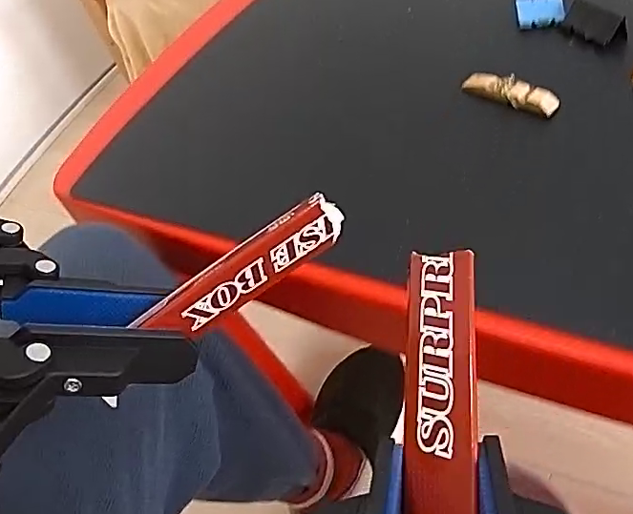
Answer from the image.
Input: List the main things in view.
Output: Table, red printed pieces, gripper parts, shoe, trousers, gold-coloured object, blue and black objects
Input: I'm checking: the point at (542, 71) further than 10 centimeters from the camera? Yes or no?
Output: Yes.
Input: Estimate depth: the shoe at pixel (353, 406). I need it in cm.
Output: ~68.0 centimeters.
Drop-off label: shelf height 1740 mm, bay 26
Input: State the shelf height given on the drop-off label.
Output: The shelf height on the label is 1740 mm.
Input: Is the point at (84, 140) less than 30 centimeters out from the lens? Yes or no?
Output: No.
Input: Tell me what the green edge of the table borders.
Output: The table's edge is red, not green, and it borders a dark tabletop.
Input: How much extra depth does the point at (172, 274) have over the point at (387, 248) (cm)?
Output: ~7.4 centimeters.
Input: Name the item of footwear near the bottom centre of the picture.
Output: It is a black shoe.
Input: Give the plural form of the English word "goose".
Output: The plural of "goose" is "geese".
